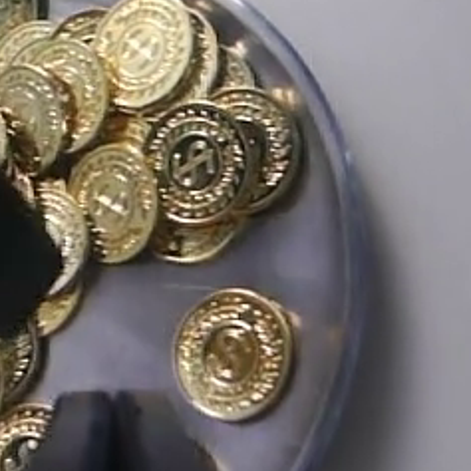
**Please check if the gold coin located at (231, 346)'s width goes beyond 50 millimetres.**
No.

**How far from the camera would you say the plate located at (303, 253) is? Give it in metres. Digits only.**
0.257

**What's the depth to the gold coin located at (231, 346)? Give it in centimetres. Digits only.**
25.9

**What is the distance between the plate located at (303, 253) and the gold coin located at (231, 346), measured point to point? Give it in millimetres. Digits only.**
31

